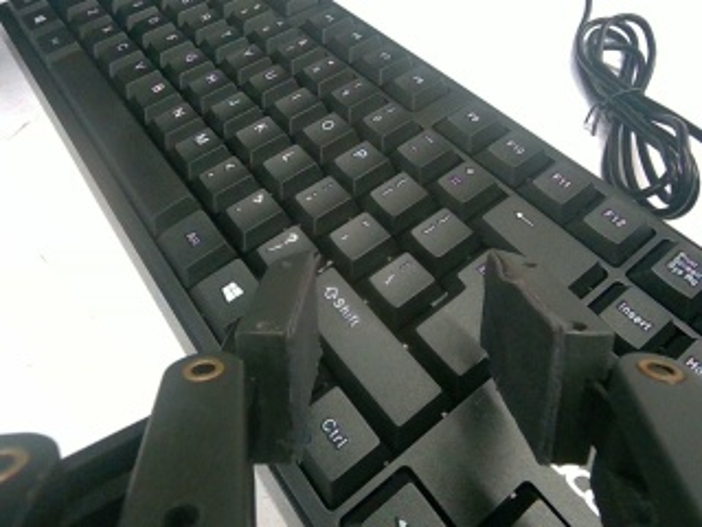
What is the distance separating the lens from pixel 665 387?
0.061 metres

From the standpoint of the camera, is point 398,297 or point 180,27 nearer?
point 398,297

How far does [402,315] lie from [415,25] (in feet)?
0.568

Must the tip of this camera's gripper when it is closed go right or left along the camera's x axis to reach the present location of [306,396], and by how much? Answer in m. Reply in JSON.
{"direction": "left", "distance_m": 0.018}

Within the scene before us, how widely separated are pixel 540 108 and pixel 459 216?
0.090 m

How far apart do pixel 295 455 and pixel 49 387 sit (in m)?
0.102

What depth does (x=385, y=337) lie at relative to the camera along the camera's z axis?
4.77 inches

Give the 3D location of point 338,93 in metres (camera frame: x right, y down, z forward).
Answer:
(-0.004, -0.062, 0.174)

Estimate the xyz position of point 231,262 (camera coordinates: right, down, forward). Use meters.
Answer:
(-0.035, 0.000, 0.140)

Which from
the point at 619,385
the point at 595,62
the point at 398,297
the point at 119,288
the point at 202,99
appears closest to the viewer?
the point at 619,385

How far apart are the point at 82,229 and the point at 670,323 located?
187 millimetres

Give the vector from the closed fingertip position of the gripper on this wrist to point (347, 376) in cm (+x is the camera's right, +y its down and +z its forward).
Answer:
(-1.2, 2.1, 0.5)

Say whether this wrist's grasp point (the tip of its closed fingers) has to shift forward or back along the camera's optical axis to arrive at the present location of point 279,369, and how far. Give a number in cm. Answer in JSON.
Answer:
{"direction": "back", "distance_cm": 4.1}

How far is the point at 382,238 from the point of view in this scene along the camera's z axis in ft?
0.450

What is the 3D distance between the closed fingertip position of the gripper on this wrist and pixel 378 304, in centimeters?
1.8

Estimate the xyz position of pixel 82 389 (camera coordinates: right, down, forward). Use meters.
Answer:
(-0.078, 0.037, 0.139)

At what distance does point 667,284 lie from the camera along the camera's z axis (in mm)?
123

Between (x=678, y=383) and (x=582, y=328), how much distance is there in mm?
14

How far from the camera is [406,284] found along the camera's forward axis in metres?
0.129

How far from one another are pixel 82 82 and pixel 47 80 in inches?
0.88

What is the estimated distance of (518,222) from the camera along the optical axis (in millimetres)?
137

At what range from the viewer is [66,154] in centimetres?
19.6

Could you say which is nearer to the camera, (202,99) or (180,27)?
(202,99)

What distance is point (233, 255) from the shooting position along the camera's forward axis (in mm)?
140

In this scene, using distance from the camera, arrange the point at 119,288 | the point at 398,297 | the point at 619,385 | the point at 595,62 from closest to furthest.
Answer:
the point at 619,385, the point at 398,297, the point at 119,288, the point at 595,62

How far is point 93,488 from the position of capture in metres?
0.062

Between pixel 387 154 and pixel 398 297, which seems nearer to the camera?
pixel 398 297
